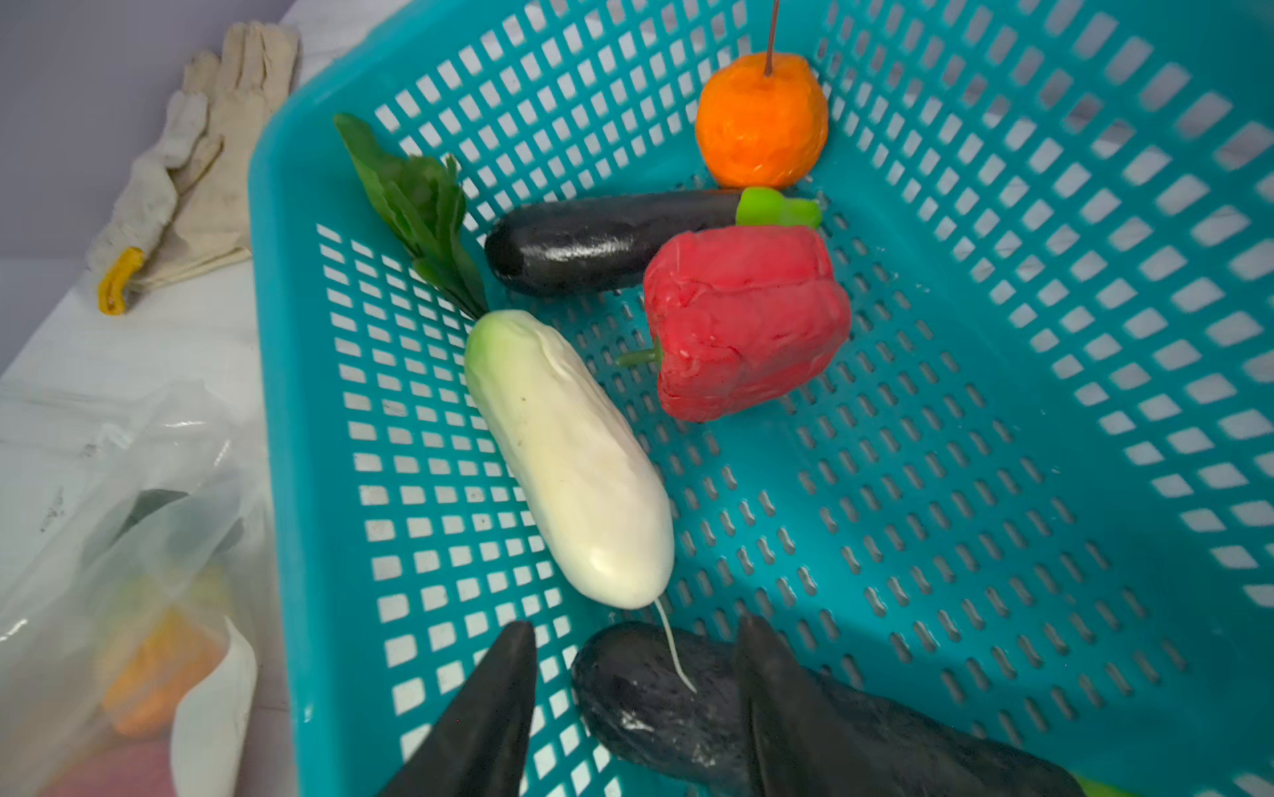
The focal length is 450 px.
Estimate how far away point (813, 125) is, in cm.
19.0
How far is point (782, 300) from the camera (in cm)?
15.2
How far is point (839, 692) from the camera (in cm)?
13.9
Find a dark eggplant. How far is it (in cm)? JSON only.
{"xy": [665, 728], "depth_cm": 14.0}
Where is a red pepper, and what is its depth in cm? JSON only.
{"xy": [745, 297], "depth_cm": 15.3}
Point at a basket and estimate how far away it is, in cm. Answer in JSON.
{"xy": [989, 519], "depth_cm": 16.3}
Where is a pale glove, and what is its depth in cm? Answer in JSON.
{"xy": [245, 84], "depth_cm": 39.0}
